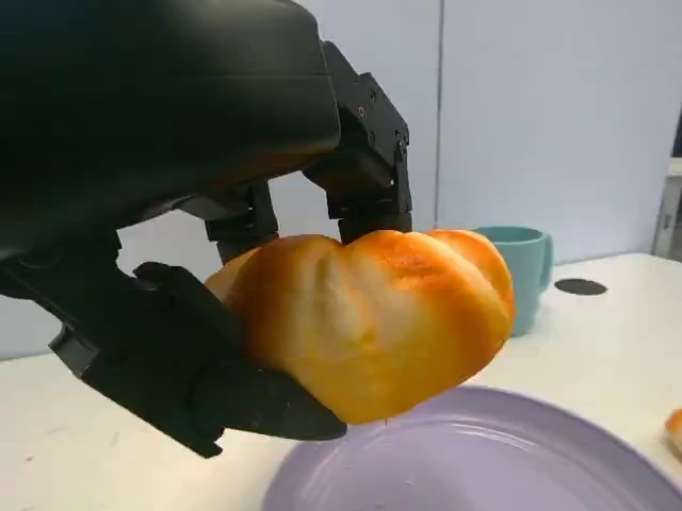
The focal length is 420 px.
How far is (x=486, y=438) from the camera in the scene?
28.1 cm

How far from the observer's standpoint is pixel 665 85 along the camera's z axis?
24.72 inches

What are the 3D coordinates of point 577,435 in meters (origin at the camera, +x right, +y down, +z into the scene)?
(0.142, 0.111, 0.257)

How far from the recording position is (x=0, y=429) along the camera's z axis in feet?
1.085

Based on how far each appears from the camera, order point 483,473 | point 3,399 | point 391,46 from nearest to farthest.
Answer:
point 483,473
point 3,399
point 391,46

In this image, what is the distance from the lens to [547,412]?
273 millimetres

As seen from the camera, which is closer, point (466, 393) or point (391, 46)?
point (466, 393)

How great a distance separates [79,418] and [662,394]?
47.1cm

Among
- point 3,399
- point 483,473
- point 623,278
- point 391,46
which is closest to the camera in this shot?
point 483,473

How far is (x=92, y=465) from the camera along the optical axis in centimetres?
28.7

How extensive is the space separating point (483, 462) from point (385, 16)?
1.439 feet

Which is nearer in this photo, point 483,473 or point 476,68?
point 483,473

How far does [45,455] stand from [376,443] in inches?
9.44

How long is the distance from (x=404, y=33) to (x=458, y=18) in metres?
0.073

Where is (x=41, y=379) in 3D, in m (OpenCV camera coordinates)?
(-0.298, 0.120, 0.404)

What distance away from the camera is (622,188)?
0.664m

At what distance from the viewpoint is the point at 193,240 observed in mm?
457

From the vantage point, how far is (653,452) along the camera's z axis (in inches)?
10.65

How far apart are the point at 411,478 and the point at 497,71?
478 mm

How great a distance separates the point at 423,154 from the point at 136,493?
442 millimetres

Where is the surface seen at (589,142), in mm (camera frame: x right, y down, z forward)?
(356, -170, 609)

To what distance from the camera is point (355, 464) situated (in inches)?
10.49

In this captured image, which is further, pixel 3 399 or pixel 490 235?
pixel 490 235
